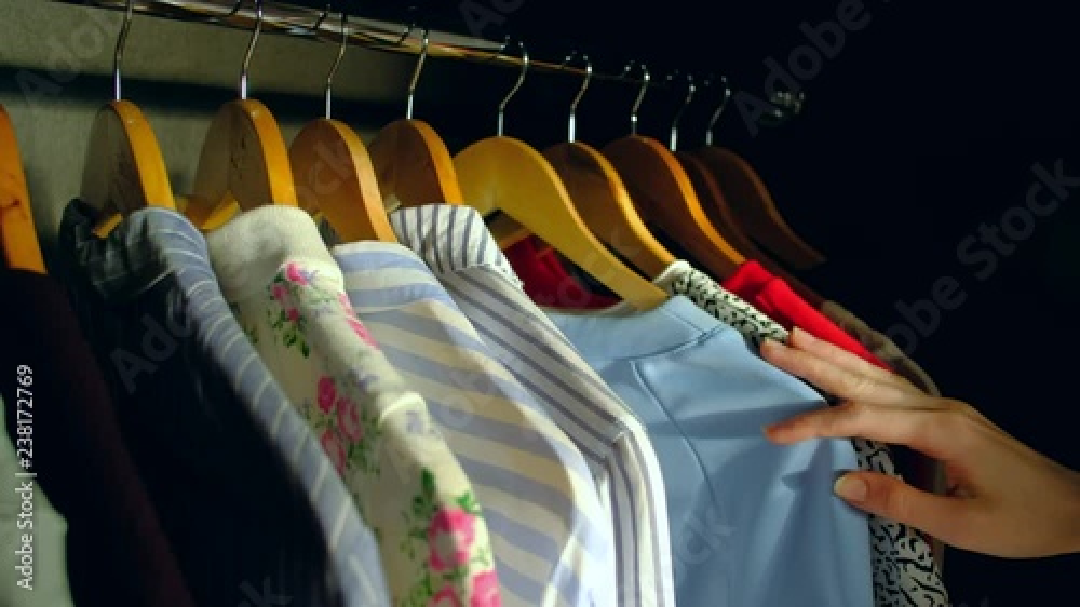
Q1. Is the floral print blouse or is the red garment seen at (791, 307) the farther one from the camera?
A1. red garment

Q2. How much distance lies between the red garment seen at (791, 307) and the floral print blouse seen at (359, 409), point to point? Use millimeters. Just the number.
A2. 393

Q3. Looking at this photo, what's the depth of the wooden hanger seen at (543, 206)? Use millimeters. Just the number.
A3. 1071

